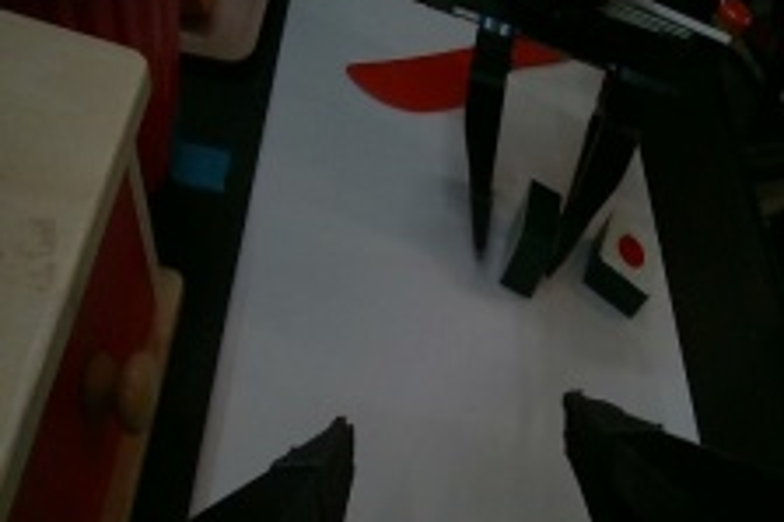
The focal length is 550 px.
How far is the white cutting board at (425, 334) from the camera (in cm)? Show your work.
Real size ≈ 28.0 cm
Opposite edges: (232, 296), (685, 386)
Size in the image = √((685 - 232)² + (386 - 296)²) = 462 px
Distance from the camera = focal length · real size / size in the image = 550 · 28.0 / 462 = 33.3 cm
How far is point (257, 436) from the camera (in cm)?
26.8
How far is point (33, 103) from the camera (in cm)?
17.5
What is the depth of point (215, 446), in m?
0.26
